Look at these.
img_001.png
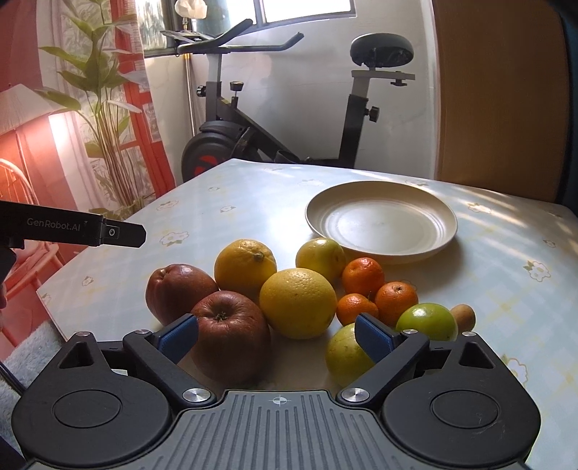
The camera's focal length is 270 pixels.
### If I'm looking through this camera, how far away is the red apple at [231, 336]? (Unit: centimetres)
16.0 centimetres

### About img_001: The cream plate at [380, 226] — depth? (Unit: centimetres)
32.8 centimetres

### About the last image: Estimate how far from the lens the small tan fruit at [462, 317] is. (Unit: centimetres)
17.4 centimetres

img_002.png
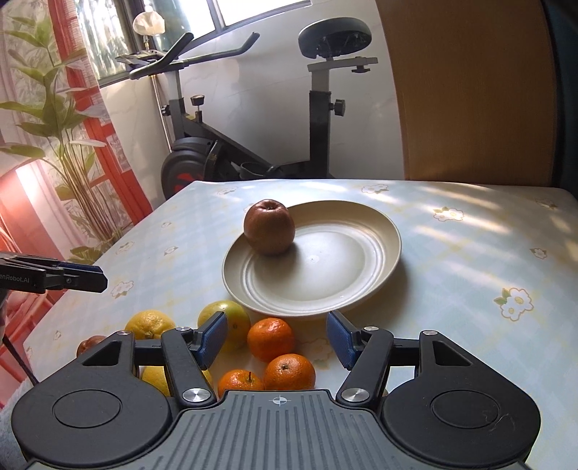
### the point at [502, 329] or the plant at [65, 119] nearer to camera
the point at [502, 329]

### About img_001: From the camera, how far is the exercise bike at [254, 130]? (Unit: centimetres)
96.2 centimetres

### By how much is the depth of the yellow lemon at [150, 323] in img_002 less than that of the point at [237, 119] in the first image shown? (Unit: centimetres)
75.5 centimetres

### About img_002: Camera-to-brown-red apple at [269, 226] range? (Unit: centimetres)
30.0 centimetres

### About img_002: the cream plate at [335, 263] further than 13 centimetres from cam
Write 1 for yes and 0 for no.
1

